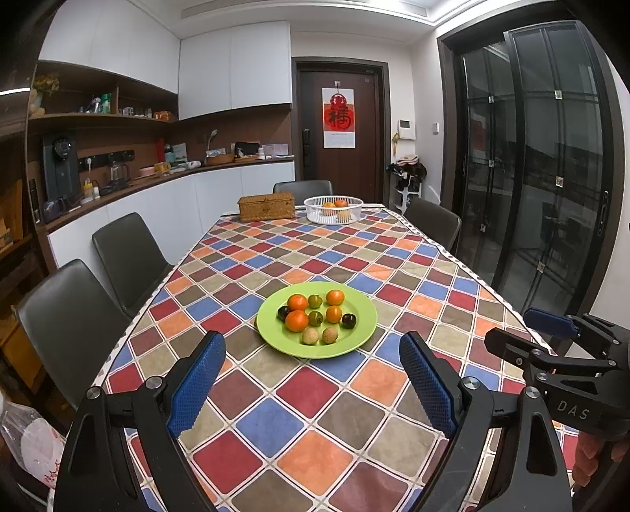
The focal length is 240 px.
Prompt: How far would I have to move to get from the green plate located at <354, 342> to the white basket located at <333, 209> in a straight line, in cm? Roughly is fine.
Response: 64 cm

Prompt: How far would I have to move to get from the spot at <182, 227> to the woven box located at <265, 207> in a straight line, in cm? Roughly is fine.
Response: 98 cm

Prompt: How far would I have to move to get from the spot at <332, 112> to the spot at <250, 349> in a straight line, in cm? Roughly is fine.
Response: 246 cm

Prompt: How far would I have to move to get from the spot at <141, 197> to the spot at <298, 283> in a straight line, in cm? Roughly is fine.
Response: 116 cm

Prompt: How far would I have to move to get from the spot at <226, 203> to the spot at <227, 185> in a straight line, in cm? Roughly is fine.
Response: 16 cm

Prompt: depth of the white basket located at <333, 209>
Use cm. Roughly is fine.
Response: 91 cm

